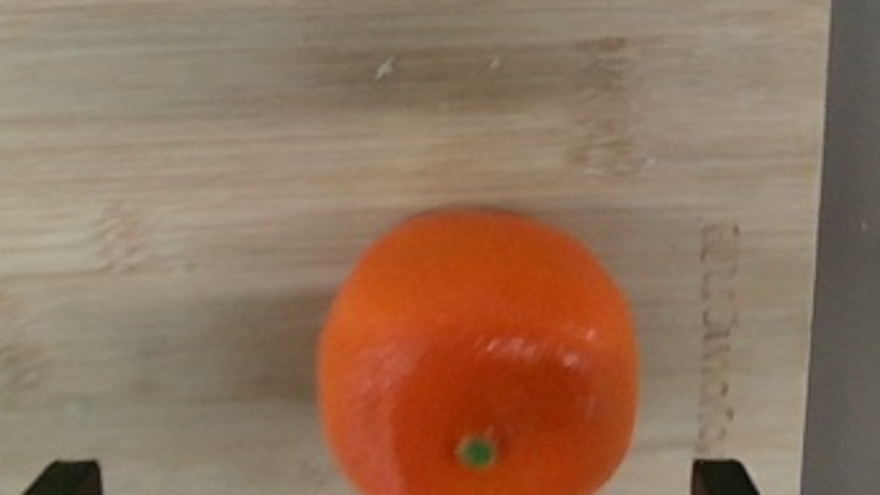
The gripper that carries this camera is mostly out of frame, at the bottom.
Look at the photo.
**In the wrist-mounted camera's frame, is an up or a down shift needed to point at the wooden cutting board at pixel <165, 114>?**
up

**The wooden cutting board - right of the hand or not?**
no

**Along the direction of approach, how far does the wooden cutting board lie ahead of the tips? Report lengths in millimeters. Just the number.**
85

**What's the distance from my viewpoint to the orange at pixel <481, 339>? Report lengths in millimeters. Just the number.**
206

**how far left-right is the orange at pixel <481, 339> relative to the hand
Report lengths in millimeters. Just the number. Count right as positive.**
14

